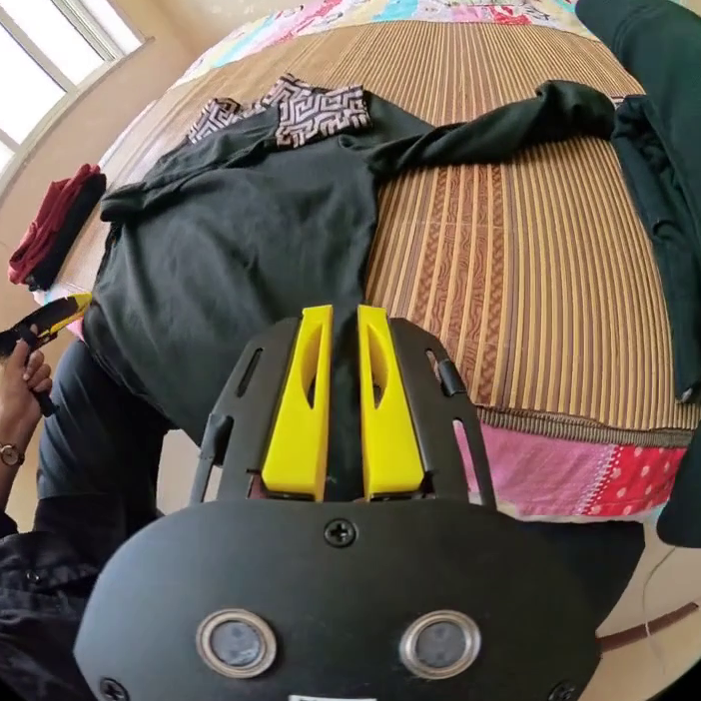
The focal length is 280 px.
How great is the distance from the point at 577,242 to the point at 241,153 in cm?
38.6

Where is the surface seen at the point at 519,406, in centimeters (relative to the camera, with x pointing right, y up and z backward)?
(11.0, -3.9, -16.2)

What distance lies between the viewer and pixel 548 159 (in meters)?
0.201

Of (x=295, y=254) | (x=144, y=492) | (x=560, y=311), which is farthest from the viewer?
(x=144, y=492)

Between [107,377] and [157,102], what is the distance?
3.593ft

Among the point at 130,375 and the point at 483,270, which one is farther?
the point at 130,375

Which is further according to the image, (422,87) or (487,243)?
(422,87)

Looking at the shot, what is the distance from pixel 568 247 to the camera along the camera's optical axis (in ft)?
0.581

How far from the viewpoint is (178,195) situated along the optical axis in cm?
29.4

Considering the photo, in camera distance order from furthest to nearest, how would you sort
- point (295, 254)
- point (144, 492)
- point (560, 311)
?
point (144, 492) → point (295, 254) → point (560, 311)

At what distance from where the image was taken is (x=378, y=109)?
258mm

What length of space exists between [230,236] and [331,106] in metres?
0.210

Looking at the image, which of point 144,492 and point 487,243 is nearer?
point 487,243

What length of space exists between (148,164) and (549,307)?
0.765 metres

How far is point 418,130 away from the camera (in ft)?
0.783

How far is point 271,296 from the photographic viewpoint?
0.742ft

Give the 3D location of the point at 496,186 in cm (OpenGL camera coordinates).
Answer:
(13.9, 14.8, -21.1)

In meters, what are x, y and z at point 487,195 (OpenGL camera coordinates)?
(0.127, 0.137, -0.211)

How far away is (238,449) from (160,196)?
40.5 cm

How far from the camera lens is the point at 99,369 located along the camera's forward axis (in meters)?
0.334

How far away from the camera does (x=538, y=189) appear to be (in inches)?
7.74

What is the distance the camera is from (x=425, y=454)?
0.224ft

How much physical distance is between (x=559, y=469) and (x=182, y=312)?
34.2 cm
